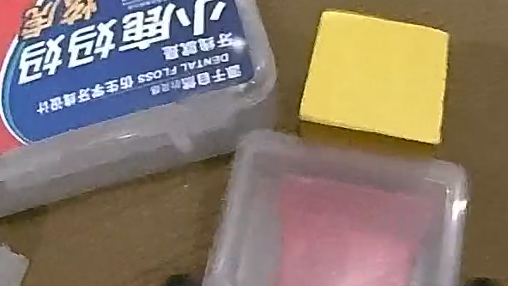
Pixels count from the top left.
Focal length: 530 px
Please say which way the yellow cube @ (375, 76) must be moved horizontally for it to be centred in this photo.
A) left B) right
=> A)
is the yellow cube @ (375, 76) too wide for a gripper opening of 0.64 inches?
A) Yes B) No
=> A)
